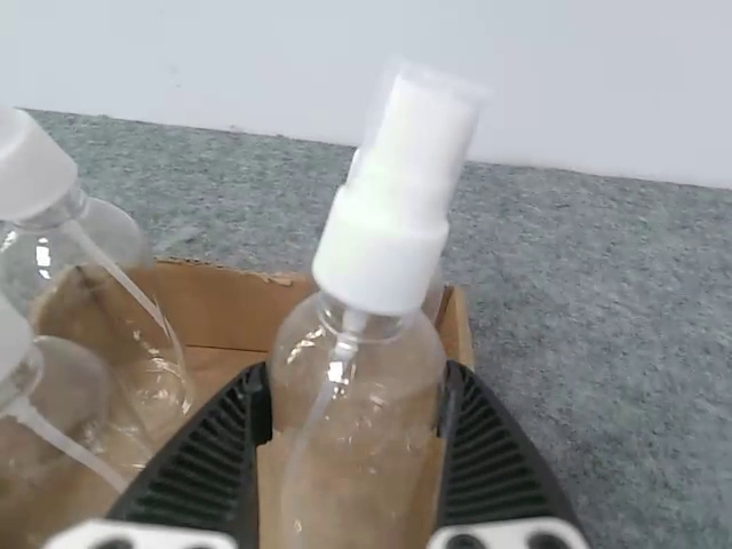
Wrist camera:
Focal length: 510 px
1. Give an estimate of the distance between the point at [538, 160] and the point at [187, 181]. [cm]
29.1 cm
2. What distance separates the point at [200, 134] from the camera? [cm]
44.8 cm
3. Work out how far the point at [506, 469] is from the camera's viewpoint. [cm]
9.0 cm
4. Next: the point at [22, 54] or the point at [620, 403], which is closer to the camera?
the point at [620, 403]
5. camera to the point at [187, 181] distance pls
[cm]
41.4 cm
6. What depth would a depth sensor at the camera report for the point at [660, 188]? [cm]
41.7 cm
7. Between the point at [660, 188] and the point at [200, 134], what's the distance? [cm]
38.6 cm
